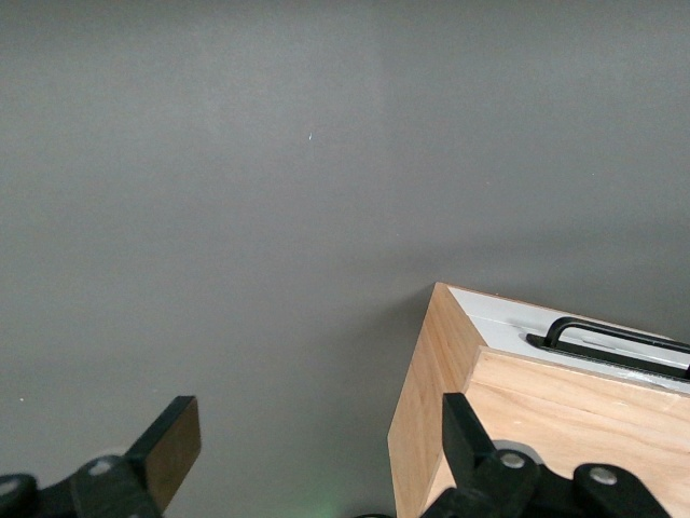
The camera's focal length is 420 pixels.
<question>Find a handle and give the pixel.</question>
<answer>(616, 336)</answer>
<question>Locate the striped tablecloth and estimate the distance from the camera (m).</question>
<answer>I can't see the striped tablecloth here.</answer>
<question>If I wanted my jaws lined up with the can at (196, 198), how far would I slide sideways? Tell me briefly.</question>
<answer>I don't see any can in this image.</answer>
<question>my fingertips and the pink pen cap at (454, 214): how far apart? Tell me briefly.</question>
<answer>I can't find the pink pen cap in this picture.</answer>
